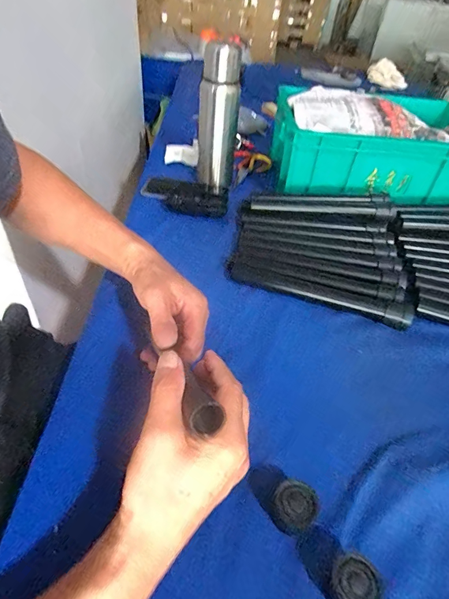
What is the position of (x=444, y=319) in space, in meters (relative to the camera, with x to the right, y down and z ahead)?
(0.299, 0.027, 0.504)

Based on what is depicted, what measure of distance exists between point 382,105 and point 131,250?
0.61 m

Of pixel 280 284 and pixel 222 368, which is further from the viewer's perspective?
pixel 280 284

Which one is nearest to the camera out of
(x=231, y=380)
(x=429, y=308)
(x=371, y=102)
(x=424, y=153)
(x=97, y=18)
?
(x=231, y=380)

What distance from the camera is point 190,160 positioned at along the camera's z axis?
807mm

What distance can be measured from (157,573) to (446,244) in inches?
24.74

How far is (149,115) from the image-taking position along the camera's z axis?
1669mm

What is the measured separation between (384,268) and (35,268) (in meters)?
0.79

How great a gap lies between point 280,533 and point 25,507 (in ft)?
0.73

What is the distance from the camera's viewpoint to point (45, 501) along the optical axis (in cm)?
33.5

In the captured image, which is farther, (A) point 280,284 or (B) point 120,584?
(A) point 280,284

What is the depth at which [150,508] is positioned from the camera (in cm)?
22.6

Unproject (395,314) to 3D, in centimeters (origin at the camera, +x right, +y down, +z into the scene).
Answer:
(22.3, 1.9, 48.4)

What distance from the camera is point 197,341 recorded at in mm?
375

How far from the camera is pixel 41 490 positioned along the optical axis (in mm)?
342

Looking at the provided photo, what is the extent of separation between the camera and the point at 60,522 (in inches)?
12.81

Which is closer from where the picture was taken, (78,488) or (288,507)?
(288,507)

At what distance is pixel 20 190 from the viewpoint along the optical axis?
40.9 cm

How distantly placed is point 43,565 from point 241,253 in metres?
0.43

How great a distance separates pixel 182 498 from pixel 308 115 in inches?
26.40

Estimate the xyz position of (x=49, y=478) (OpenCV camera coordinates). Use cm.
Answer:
(-16.5, 16.9, 35.1)

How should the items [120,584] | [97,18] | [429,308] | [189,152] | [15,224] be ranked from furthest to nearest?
[97,18] > [189,152] > [429,308] > [15,224] > [120,584]

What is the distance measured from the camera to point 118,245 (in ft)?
1.37
